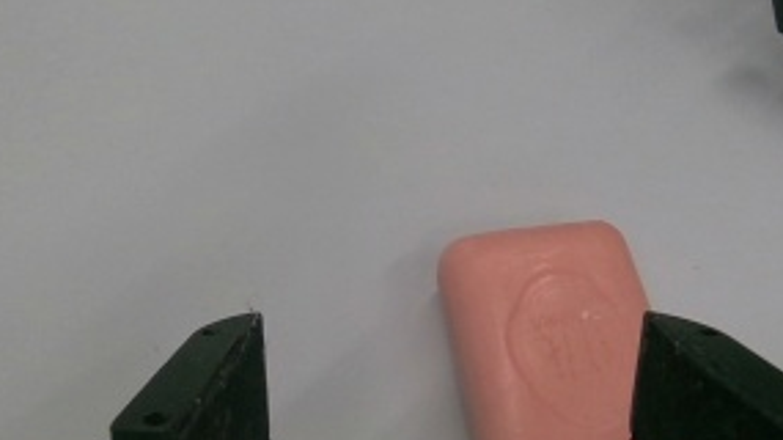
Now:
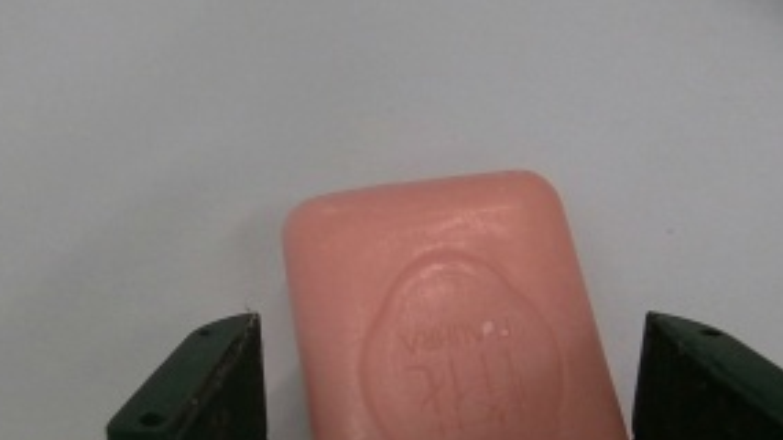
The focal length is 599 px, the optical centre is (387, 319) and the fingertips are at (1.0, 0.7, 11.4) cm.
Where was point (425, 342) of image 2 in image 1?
[546, 323]
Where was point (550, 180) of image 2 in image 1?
[616, 226]
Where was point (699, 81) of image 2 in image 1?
[714, 164]
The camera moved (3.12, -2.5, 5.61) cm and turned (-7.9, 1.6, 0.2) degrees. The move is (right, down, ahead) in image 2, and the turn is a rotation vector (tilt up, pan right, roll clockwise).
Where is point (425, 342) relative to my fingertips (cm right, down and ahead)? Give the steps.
Same point in image 1: (546, 323)
Lens distortion: small
Corrected for the turn = (546, 323) rotated by (7.9, -1.6, -0.2) degrees = (529, 240)
Parallax in x = 529 − 425 = 104 px
Pixels from centre = 529 − 387 = 142 px
Depth = (focal length × move right − pixels from centre × move ahead) ÷ parallax = (599 × 3.12 − 142 × 5.61) ÷ 104 = (1868.88 − 796.62) ÷ 104 = 1072.26 ÷ 104 = 10.3 cm
Right of the camera = (x − centre x) × depth ÷ focal length = (425 − 387) × 10.3 ÷ 599 = 0.7 cm
Down from the camera = (y − centre y) × depth ÷ focal length = (342 − 319) × 10.3 ÷ 599 = 0.4 cm
Offset = (right, down, depth) − fingertips = (0.7, 0.4, 10.3) − (1.0, 0.7, 11.4) = (-0.3, -0.3, -1.1) cm
Would the fingertips close on that exact spot? yes
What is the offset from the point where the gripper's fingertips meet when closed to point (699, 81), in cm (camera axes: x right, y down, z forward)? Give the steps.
Same point in image 1: (714, 164)
Lens distortion: small
Corrected for the turn = (714, 164) rotated by (7.9, -1.6, -0.2) degrees = (707, 74)
Parallax in x = 707 − 699 = 8 px, too small to triangulate
Depth by eye ≈ 15.1 cm
Right of the camera = (x − centre x) × depth ÷ focal length = (699 − 387) × 15.1 ÷ 599 = 7.9 cm
Down from the camera = (y − centre y) × depth ÷ focal length = (81 − 319) × 15.1 ÷ 599 = -6.0 cm
Offset = (right, down, depth) − fingertips = (7.9, -6.0, 15.1) − (1.0, 0.7, 11.4) = (6.9, -6.7, 3.7) cm
Would the fingertips close on that exact spot? no
